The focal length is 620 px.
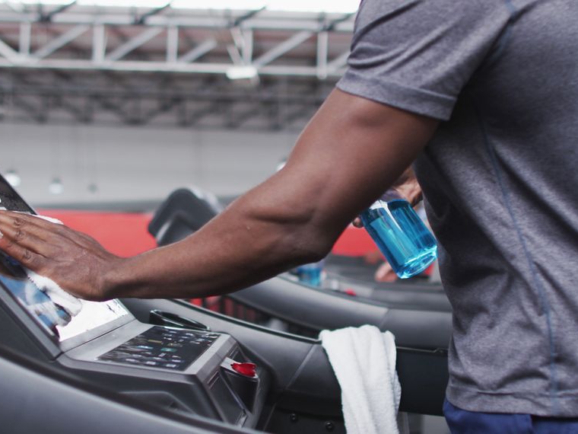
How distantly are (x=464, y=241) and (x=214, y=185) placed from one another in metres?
14.8

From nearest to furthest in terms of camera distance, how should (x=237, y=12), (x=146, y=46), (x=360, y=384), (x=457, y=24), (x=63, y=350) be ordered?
1. (x=457, y=24)
2. (x=63, y=350)
3. (x=360, y=384)
4. (x=237, y=12)
5. (x=146, y=46)

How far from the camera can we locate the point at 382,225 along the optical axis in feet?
3.51

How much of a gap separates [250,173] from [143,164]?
2.62 meters

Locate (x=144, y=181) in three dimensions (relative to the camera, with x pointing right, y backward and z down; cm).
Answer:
(-349, -1504, -86)

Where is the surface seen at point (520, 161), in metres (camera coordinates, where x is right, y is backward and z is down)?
(0.22, -0.60, -0.05)

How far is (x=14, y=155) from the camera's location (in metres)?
15.2

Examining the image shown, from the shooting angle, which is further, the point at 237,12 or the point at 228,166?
the point at 228,166

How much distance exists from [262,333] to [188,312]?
7.5 inches

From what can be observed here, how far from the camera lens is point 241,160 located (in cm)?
1533

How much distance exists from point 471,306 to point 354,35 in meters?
0.31

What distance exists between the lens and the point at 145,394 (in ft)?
2.12

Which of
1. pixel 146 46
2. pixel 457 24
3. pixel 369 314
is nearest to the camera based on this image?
pixel 457 24

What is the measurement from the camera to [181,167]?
50.1 feet

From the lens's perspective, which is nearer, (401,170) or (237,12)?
(401,170)

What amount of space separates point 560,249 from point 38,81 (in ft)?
54.2

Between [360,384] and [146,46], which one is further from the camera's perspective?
[146,46]

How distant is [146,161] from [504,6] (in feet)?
49.6

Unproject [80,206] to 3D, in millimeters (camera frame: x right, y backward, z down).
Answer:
(-3802, -11347, -188)

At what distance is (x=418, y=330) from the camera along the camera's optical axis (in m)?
1.34

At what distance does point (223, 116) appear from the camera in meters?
15.8

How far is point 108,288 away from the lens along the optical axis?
68 centimetres

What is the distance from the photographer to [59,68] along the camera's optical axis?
31.8 feet
